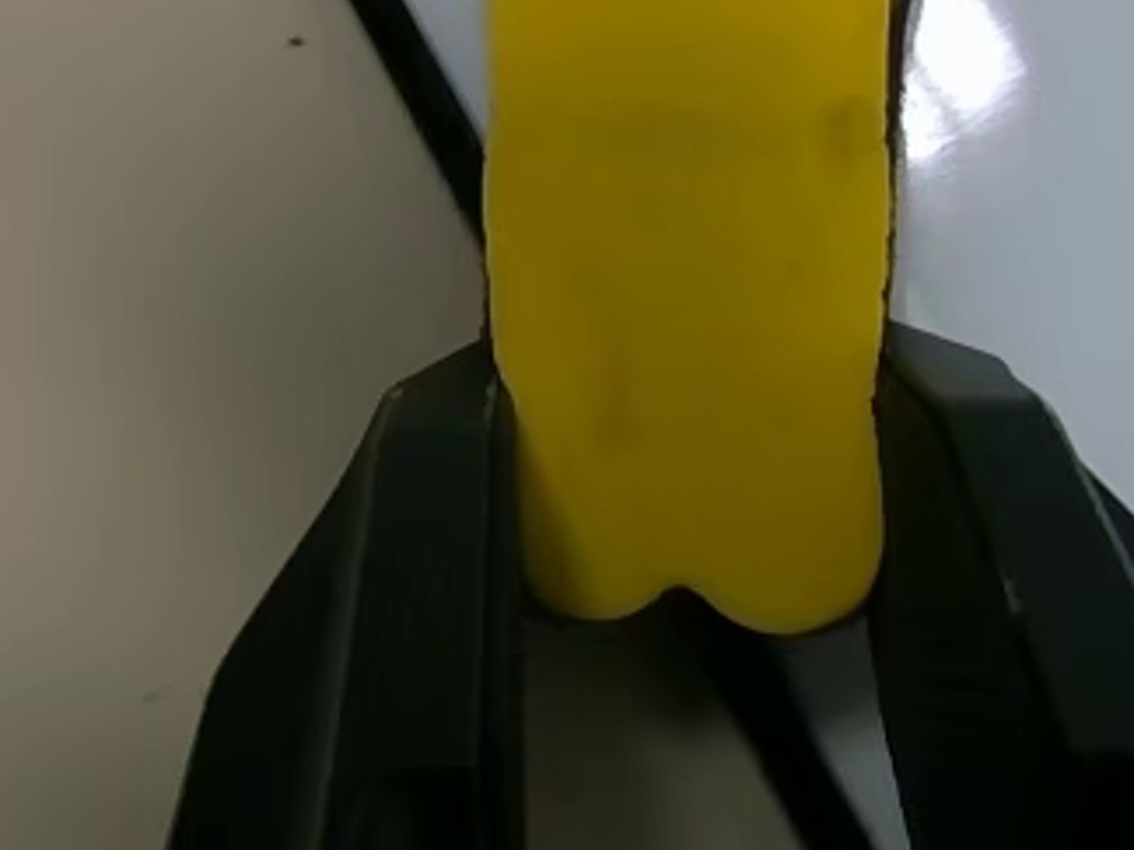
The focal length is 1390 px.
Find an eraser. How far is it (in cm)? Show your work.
Location: (687, 232)
Opposite edges: (486, 165), (899, 155)
Apparent span = √((899 - 486)² + (165 - 155)²) = 413 px
Actual span ≈ 2.6 cm
Distance = focal length × actual span / apparent span = 1390 × 2.6 / 413 = 8.8 cm
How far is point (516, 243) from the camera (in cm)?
8.8
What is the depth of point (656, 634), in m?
0.101
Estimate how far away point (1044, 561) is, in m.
0.069
